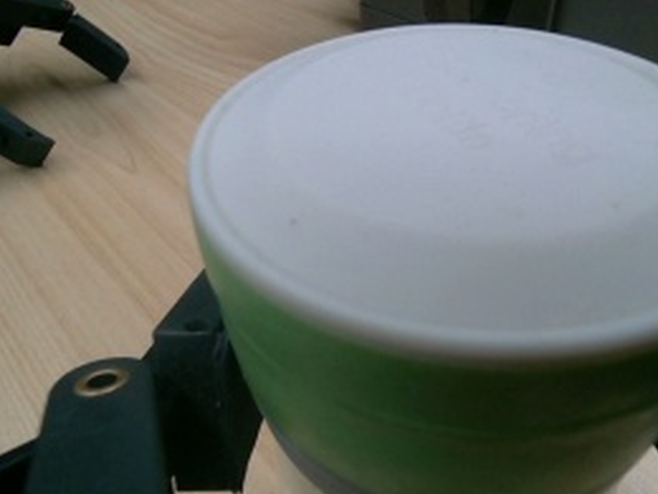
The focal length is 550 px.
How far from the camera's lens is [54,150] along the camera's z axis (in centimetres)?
30.2

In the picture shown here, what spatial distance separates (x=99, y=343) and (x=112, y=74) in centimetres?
20.4

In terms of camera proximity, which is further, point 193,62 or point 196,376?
point 193,62

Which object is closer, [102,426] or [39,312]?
[102,426]

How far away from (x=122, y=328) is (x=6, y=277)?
6.3 centimetres

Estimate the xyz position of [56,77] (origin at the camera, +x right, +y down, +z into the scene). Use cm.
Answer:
(-17.0, -10.8, 36.2)

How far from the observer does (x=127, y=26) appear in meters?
0.415

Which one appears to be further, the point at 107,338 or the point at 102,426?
the point at 107,338

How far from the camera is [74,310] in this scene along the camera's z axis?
220 mm

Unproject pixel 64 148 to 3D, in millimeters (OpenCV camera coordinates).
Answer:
(-138, -52, 303)

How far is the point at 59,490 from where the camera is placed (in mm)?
54

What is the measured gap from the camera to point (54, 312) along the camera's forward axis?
220mm

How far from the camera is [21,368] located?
20.3cm

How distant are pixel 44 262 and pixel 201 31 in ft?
0.750

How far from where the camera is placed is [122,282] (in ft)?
0.749

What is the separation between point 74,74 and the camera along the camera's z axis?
0.363 metres

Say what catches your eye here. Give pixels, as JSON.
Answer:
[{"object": "white-lidded green cylindrical container", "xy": [487, 292]}]

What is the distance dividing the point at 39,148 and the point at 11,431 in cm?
14.8
